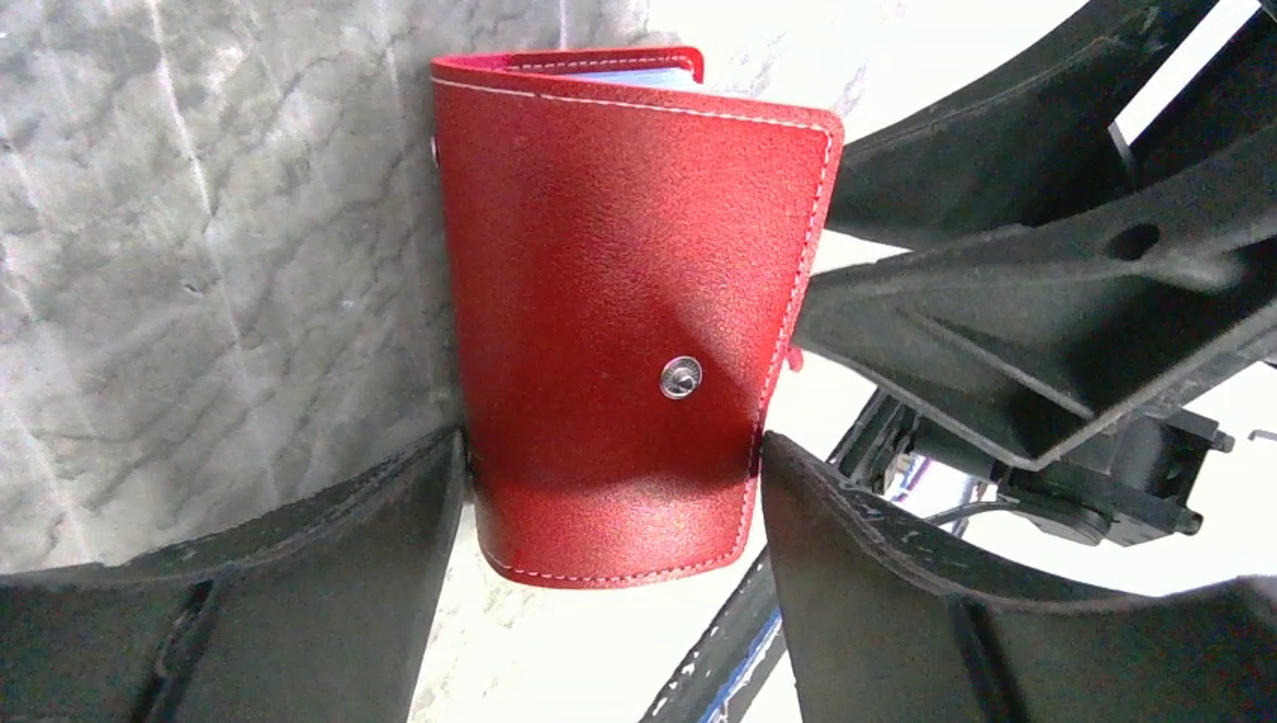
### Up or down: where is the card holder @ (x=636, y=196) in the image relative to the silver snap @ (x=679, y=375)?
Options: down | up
up

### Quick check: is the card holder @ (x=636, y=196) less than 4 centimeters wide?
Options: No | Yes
No

